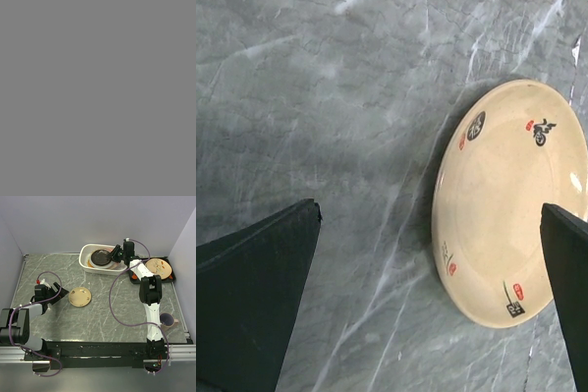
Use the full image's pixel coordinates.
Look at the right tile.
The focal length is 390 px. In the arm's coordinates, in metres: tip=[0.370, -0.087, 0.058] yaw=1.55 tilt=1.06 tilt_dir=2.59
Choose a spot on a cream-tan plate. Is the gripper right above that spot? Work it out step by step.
Cream-tan plate: at (510, 211)
Where the gripper would land: (366, 198)
Offset right in the picture: about 0.103 m
Offset up in the picture: about -0.016 m
Picture right, in the arm's axes = (cos(yaw), sin(yaw)) = (cos(1.55), sin(1.55)) = (0.021, 1.000)
Picture up, in the arm's axes = (-sin(yaw), cos(yaw)) = (-1.000, 0.021)
Move = offset right * picture right + offset up * picture up = 0.103 * (0.021, 1.000) + (-0.016) * (-1.000, 0.021) = (0.018, 0.103) m
Target = tip + move = (0.370, -0.087) + (0.018, 0.103) = (0.388, 0.016) m
Length of the move = sqrt(0.018^2 + 0.103^2) = 0.105 m
Lined up (within 0.02 m)? 0.105 >= 0.02, so no
